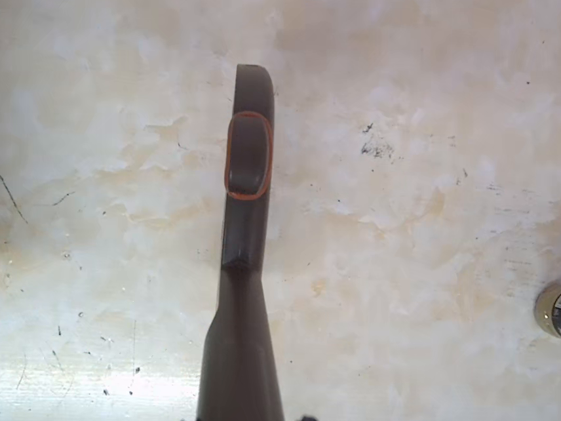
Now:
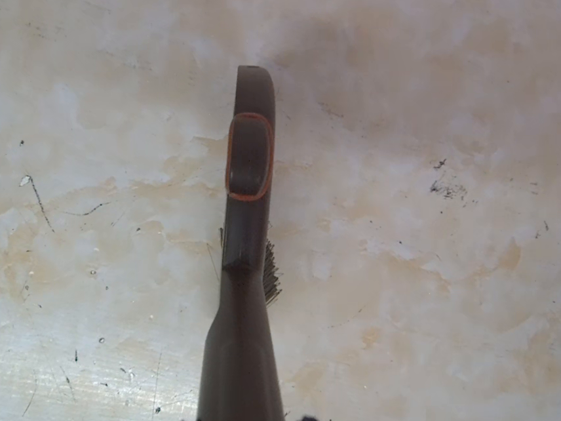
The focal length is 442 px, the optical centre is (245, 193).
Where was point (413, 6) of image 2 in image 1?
out of view
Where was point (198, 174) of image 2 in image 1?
[153, 158]
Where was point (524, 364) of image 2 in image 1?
[456, 295]
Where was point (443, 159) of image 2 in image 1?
[370, 123]
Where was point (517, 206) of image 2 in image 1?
[439, 158]
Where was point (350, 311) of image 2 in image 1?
[300, 265]
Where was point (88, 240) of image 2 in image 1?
[59, 227]
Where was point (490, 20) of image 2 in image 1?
out of view
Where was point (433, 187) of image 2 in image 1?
[364, 149]
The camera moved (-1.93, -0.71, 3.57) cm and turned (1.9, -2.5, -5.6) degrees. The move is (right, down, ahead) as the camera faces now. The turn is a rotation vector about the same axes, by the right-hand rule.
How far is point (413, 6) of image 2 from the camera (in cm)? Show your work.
Match in image 1: out of view, so can't triangulate
Depth ≈ 29.2 cm
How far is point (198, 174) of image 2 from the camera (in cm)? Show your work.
Match in image 1: (153, 158)
Lens distortion: small
Without the rotation = (153, 158) rotated by (-1.9, 2.5, 5.6) degrees = (176, 165)
Parallax in x = 176 - 198 = -22 px
Pixels from centre = 176 - 245 = -69 px
Depth = (focal length × move right - pixels from centre × move ahead) / parallax = (442 × (-1.93) - (-69) × 3.57) / (-22) = (-853.06 - (-246.33)) / (-22) = -606.73 / (-22) = 27.6 cm
